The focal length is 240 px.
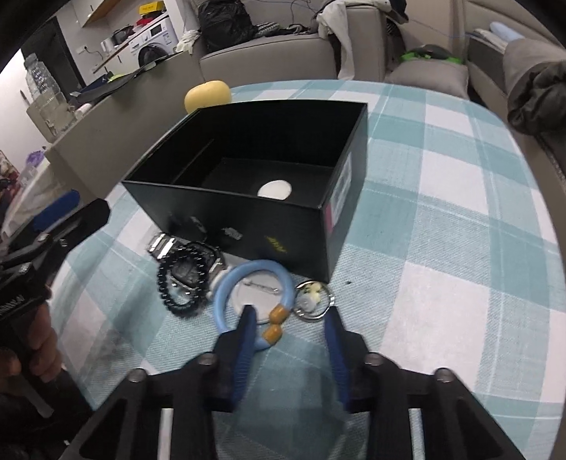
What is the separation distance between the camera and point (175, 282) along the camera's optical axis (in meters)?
0.168

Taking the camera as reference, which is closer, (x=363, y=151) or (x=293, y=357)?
(x=293, y=357)

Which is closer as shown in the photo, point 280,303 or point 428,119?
point 280,303

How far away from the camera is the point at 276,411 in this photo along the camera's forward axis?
4.40 inches

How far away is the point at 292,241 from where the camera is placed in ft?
0.446

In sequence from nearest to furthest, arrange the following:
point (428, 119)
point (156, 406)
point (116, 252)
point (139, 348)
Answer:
point (156, 406) < point (139, 348) < point (116, 252) < point (428, 119)

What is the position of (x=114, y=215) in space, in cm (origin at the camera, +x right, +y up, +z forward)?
(-23.5, 2.6, 27.6)

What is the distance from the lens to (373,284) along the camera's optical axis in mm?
150

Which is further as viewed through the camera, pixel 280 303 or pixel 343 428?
pixel 280 303

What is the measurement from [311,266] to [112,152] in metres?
0.435

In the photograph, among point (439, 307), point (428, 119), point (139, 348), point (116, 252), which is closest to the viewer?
point (439, 307)

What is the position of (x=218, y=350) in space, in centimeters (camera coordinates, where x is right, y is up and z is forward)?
(-2.5, -4.5, 8.0)

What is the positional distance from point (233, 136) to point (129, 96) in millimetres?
310

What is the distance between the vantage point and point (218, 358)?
0.245 feet

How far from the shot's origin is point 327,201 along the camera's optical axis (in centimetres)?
10.6

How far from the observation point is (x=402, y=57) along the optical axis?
3.667 ft

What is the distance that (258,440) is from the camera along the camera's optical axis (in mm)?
101

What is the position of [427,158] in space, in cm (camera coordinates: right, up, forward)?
(15.2, 7.9, 21.5)

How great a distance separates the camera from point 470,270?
136mm

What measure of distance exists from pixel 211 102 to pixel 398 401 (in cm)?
38.9

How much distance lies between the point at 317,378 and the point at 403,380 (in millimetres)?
75

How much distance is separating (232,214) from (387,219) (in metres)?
0.118
